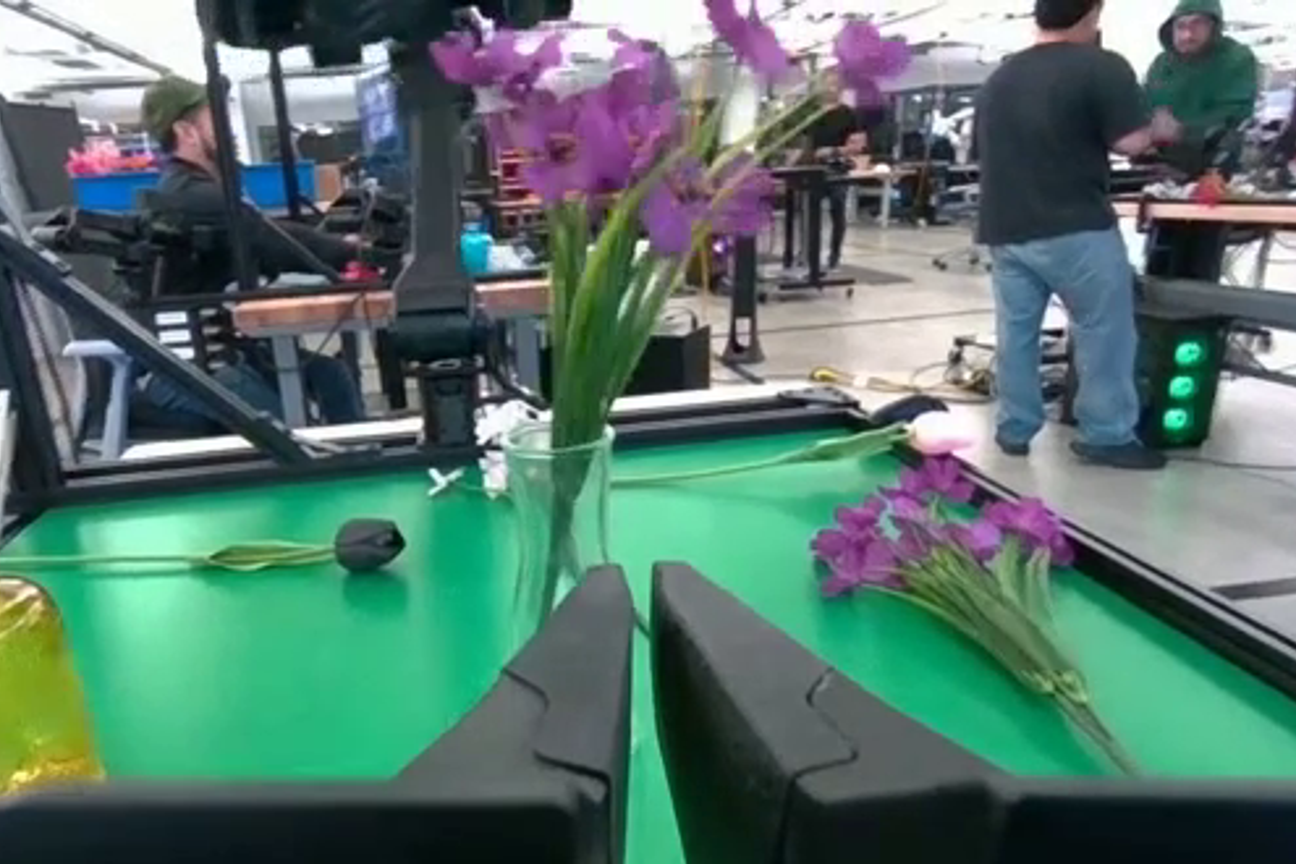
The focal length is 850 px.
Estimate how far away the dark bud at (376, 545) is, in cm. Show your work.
Actual size: about 4.4 cm
Endpoints: (336, 545), (404, 545)
Size in pixels = 404 - 336 = 68 px
Distance = focal length * actual size / size in pixels = 850 * 4.4 / 68 = 55.0 cm
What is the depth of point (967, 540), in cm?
48.1
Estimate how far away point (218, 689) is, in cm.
44.6
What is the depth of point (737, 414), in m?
0.830
